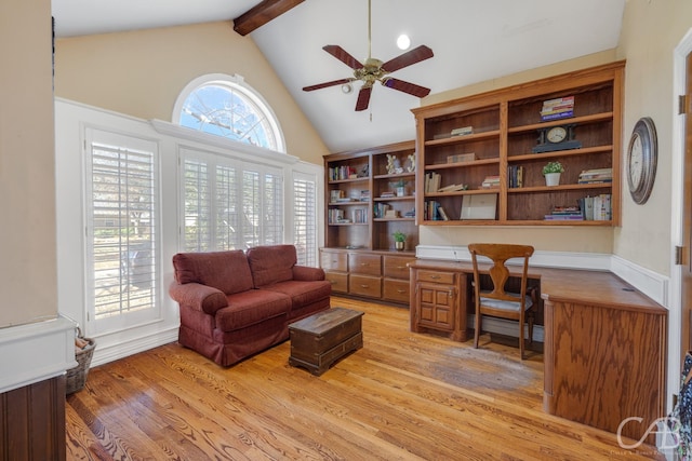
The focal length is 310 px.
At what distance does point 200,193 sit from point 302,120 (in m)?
2.22

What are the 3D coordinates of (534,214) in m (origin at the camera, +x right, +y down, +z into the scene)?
(2.02, -0.17, 3.33)

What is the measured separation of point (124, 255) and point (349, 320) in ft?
6.99

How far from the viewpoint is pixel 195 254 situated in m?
3.16

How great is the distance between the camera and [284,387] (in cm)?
232

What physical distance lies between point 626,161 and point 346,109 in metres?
3.29

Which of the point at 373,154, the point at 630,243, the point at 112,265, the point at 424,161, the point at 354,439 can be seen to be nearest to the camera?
the point at 354,439

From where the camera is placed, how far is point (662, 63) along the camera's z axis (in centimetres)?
178

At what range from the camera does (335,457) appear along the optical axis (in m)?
1.64

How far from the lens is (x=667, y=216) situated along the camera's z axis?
65.6 inches

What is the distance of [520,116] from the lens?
11.0 ft

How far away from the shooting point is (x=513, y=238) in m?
3.41

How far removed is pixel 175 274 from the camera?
10.1 ft

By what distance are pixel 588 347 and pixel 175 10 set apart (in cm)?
429

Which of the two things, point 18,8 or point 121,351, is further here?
point 121,351

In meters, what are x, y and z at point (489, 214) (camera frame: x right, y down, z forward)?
(1.60, -0.18, 3.47)

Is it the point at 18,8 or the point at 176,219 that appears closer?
the point at 18,8

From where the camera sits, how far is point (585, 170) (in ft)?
10.0

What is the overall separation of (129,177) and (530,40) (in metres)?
4.01

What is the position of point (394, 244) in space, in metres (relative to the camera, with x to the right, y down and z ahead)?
(0.78, 0.23, 5.04)

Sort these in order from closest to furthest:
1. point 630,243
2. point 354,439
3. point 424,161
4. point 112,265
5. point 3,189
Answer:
point 3,189
point 354,439
point 630,243
point 112,265
point 424,161

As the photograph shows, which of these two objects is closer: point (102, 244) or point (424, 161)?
point (102, 244)

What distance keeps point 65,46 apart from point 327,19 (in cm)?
249
